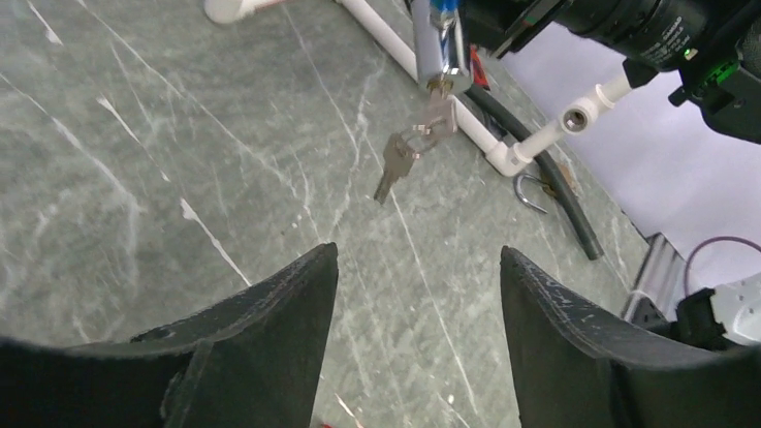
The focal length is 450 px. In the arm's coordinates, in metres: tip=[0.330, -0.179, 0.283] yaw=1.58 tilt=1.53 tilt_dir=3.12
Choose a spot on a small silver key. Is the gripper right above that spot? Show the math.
Small silver key: at (434, 121)
Where the gripper would land: (238, 404)
Gap right in the picture: about 0.006 m
Gap up in the picture: about 0.068 m
Picture right, in the arm's axes = (cos(yaw), sin(yaw)) = (cos(1.58), sin(1.58)) = (-0.009, 1.000)
Picture up, in the arm's axes = (-sin(yaw), cos(yaw)) = (-1.000, -0.009)
Move = gap right * picture right + gap up * picture up = 0.006 * (-0.009, 1.000) + 0.068 * (-1.000, -0.009) = (-0.068, 0.005) m
New position = tip + move = (0.330, -0.179) + (-0.068, 0.005) = (0.262, -0.174) m
Length of the move = sqrt((-0.068)^2 + 0.005^2) = 0.068 m
Lined up (within 0.02 m)? 0.068 >= 0.02, so no
